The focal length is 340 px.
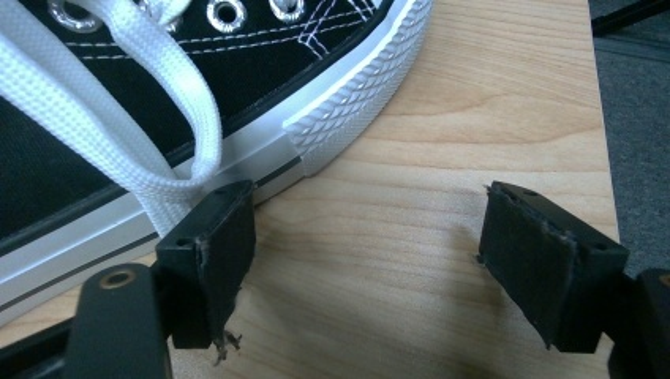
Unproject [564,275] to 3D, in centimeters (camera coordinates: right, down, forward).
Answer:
(4.3, 1.6, 6.3)

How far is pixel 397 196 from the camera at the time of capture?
11.6cm

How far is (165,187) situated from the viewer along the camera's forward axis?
0.223 feet

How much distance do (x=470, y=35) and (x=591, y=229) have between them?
0.116 metres

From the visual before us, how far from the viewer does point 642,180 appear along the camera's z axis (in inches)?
32.23

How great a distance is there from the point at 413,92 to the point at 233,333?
10.8 cm

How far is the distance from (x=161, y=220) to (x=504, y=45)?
0.153 m

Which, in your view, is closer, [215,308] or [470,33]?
[215,308]

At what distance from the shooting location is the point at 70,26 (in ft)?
0.247

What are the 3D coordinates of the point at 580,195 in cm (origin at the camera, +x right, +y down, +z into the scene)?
(8.4, 0.2, 11.7)

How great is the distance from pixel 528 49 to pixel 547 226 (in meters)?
0.113

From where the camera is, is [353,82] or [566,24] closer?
[353,82]

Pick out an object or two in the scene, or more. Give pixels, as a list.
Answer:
- flat white lace (101, 133)

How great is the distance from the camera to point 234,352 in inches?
3.70

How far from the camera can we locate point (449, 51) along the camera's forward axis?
0.148m

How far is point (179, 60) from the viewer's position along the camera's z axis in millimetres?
79

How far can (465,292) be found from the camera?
0.102 metres
